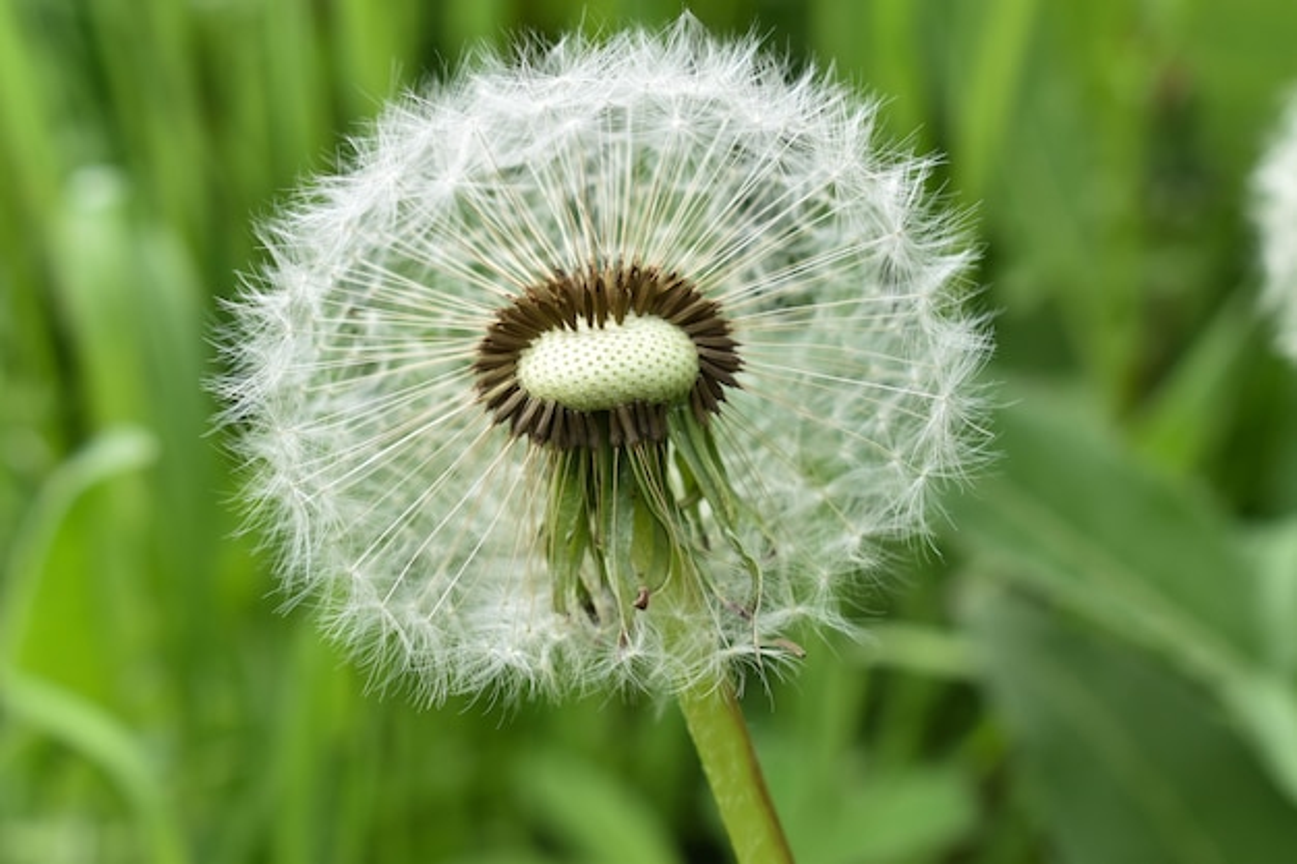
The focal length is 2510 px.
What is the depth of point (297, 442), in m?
0.157
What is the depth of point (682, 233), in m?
0.159
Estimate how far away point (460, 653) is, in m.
0.149
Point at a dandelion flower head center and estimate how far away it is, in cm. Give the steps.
Pixel: (606, 357)
Edges: (477, 376), (734, 340)
Size in pixels = sqrt((734 - 477)**2 + (376 - 340)**2) = 260 px
Actual size ~ 1.5 cm
Depth = focal length * actual size / size in pixels = 2510 * 1.5 / 260 = 14.5 cm
